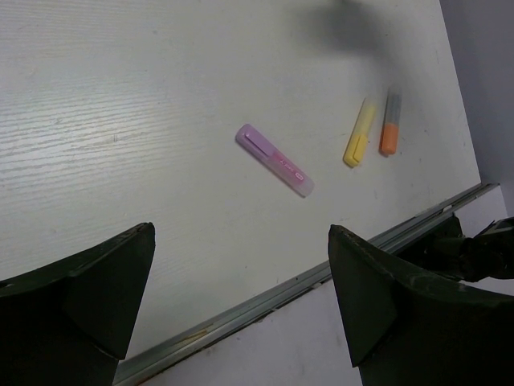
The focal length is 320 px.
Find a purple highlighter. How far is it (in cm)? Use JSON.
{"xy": [249, 137], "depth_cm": 35.2}
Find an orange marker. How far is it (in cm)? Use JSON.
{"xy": [391, 121], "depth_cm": 48.1}
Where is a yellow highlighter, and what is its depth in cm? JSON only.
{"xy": [357, 142], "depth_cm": 44.1}
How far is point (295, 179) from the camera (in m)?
0.38
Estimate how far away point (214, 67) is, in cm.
35.4
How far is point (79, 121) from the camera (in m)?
0.28
